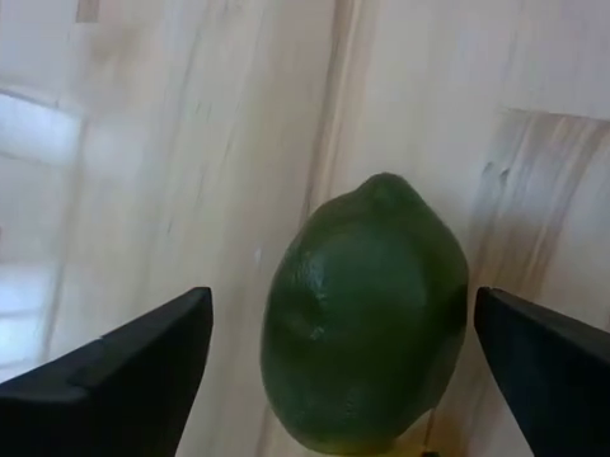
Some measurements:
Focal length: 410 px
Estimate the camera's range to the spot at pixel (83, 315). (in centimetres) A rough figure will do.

17cm or so.

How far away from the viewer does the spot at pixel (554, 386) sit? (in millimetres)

Roughly 76mm from the viewpoint.

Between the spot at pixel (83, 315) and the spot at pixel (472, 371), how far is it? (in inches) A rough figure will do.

Just about 6in.

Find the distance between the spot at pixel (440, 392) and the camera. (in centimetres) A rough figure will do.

Somewhere near 11cm.

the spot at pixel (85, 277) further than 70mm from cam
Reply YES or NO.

YES.

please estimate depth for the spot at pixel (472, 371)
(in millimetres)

I'd estimate 131mm.

